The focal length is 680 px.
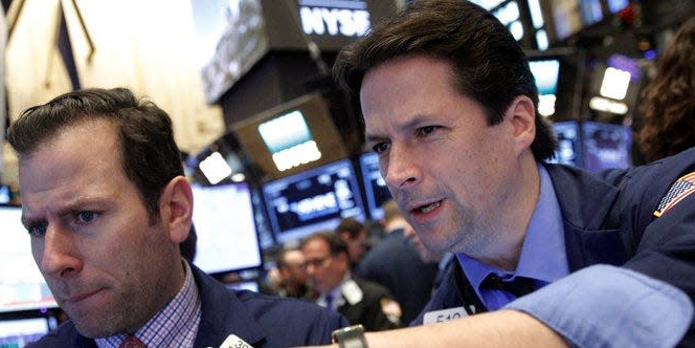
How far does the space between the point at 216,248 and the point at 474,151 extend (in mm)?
1498

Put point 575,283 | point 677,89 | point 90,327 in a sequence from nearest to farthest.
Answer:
point 575,283
point 90,327
point 677,89

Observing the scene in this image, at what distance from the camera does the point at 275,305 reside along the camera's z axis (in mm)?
1618

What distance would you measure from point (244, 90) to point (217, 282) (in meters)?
1.17

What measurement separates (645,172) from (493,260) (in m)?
0.34

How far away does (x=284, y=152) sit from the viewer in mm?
5220

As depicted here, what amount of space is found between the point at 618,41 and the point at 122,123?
4096 millimetres

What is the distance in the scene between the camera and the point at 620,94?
5.50m

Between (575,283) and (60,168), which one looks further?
(60,168)

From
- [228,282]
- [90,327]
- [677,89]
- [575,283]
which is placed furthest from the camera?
[228,282]

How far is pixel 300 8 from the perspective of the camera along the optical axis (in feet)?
5.71

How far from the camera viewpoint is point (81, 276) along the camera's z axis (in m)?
1.28

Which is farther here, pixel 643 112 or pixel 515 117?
pixel 643 112

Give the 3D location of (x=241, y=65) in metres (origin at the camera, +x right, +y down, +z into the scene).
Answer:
(-0.31, -0.31, 1.97)

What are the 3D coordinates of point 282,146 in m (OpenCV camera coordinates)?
(-0.50, -0.21, 5.17)

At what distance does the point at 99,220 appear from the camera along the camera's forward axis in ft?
4.37

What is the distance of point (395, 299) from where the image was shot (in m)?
4.13

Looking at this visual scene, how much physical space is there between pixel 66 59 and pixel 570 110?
4137mm

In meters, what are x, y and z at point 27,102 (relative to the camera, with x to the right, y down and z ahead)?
(-0.80, -0.18, 1.71)

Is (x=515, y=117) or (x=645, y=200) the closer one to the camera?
(x=645, y=200)

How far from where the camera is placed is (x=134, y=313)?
1358 mm

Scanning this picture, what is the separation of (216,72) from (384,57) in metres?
0.43

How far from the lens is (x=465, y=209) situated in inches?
49.1
